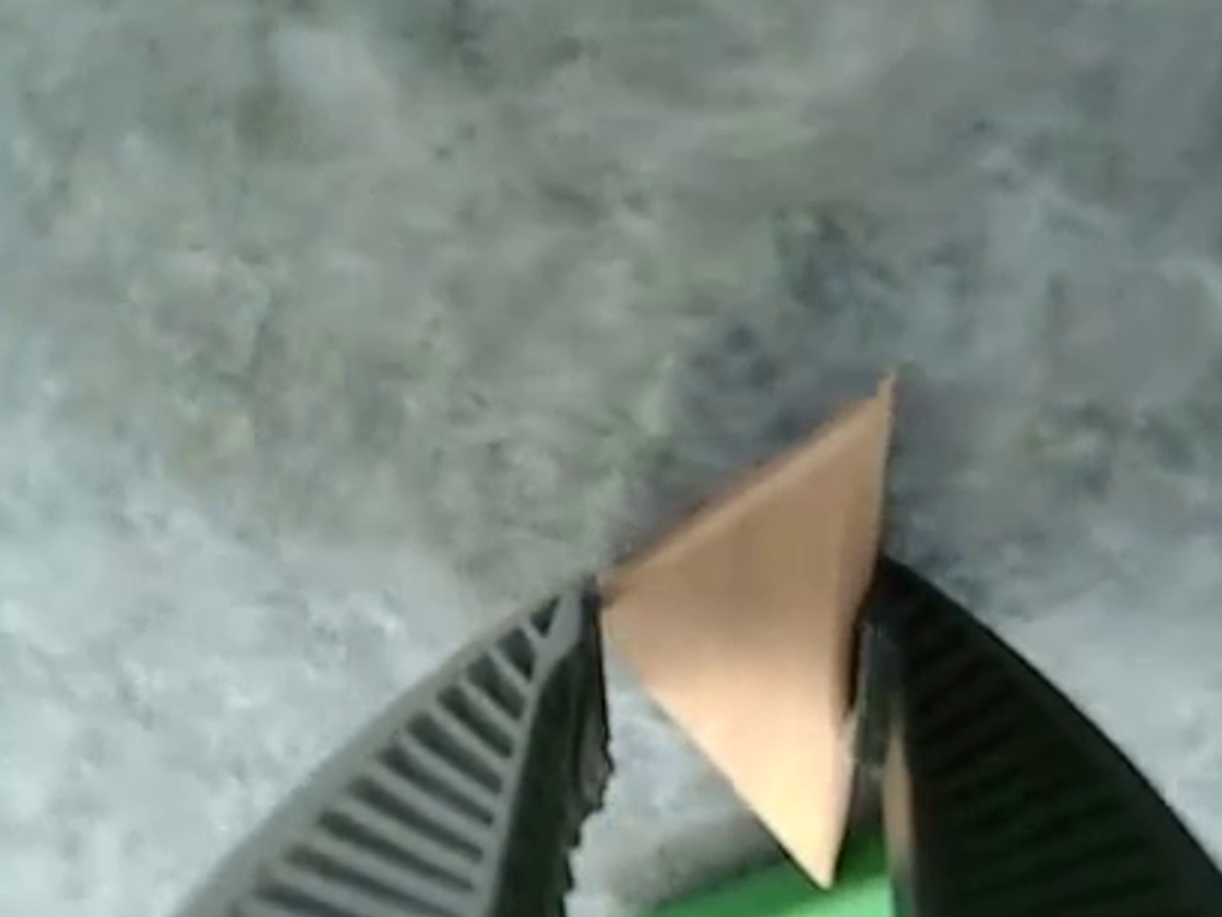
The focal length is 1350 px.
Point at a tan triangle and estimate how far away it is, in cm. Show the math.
Location: (765, 627)
Edge pixels: (604, 602), (854, 632)
Apparent size = √((854 − 604)² + (632 − 602)²) = 252 px
Physical size ≈ 2.2 cm
Distance = focal length × physical size / apparent size = 1350 × 2.2 / 252 = 11.8 cm
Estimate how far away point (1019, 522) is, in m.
0.117
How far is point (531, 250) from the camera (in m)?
0.112
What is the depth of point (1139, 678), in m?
0.122
